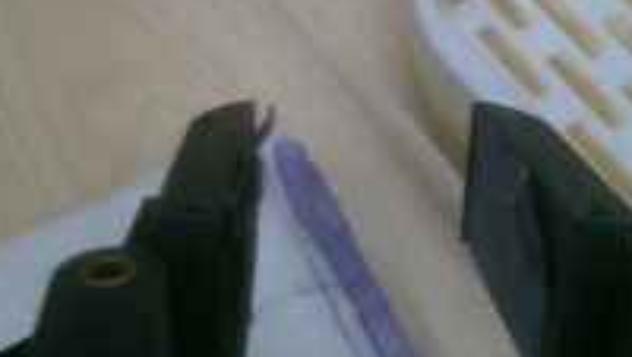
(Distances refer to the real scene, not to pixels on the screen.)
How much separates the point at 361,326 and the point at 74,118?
90 mm

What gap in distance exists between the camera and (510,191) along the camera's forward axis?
3.49 inches

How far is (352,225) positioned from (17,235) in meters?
0.081

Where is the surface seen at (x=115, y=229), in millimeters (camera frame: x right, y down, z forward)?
(-49, 12, 167)

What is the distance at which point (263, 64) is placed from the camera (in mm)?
179

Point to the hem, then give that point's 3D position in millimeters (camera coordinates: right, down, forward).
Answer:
(349, 285), at (7, 24, 159)

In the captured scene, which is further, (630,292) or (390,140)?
(390,140)

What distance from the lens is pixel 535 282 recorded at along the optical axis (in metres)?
0.081

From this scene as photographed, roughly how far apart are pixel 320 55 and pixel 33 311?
0.094 metres

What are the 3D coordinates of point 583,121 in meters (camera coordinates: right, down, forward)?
(0.061, -0.013, 0.158)

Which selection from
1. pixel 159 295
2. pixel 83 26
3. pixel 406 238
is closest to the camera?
pixel 159 295

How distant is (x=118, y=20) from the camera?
0.607ft

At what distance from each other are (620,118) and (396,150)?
0.170ft

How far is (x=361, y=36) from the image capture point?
0.180 metres

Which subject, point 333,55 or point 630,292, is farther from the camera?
point 333,55

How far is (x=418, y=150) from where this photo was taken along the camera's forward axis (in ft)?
0.558

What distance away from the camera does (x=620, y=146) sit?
0.510ft

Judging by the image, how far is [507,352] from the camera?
0.508 ft
